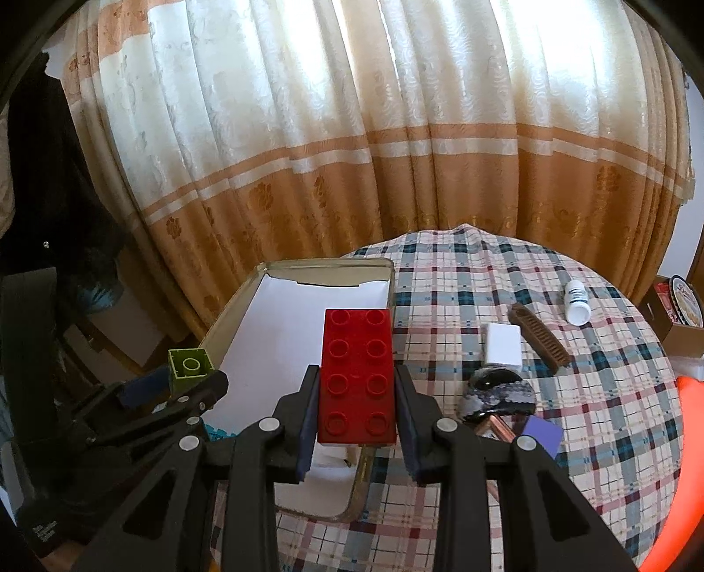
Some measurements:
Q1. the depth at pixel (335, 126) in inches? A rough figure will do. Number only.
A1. 21

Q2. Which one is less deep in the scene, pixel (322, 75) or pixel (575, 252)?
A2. pixel (322, 75)

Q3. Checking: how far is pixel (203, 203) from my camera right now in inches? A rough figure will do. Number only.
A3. 26

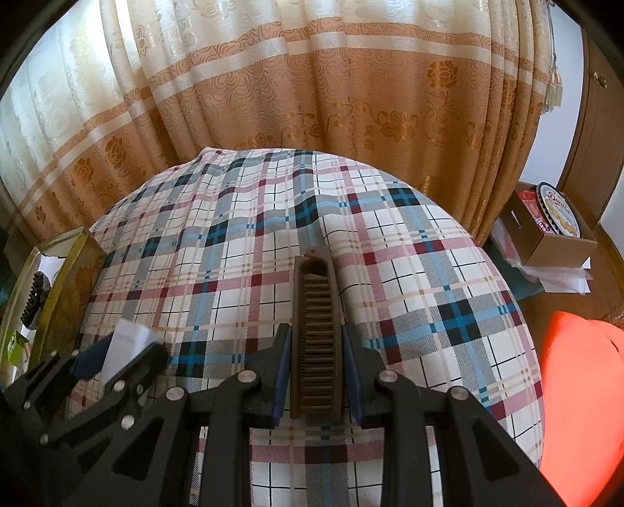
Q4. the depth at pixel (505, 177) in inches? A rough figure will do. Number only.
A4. 18

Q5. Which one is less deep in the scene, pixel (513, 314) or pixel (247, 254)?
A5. pixel (513, 314)

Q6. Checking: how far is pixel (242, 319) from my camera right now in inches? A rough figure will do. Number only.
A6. 6

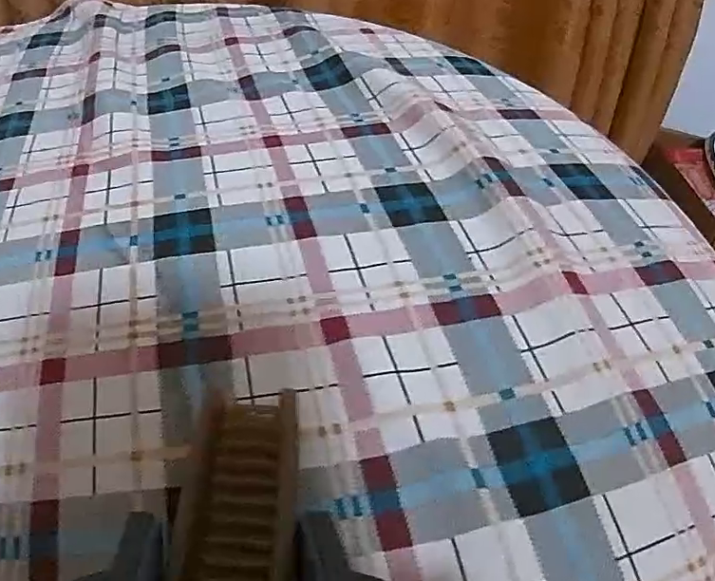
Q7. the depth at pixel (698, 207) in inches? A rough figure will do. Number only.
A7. 30

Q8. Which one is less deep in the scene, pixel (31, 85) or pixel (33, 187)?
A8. pixel (33, 187)

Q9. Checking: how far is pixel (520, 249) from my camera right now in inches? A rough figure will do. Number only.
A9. 8

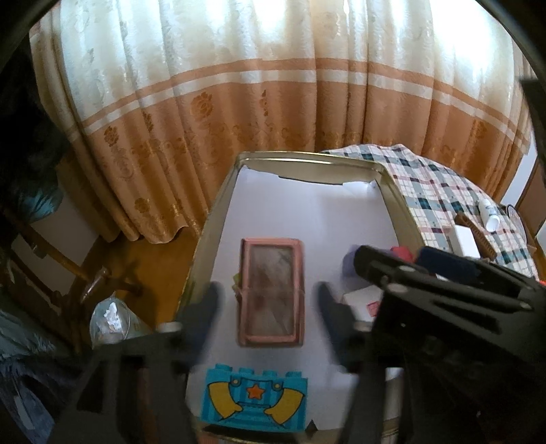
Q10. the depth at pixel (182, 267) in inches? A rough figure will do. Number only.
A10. 36

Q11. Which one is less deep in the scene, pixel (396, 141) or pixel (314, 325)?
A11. pixel (314, 325)

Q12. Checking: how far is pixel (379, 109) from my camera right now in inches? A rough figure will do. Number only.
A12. 16

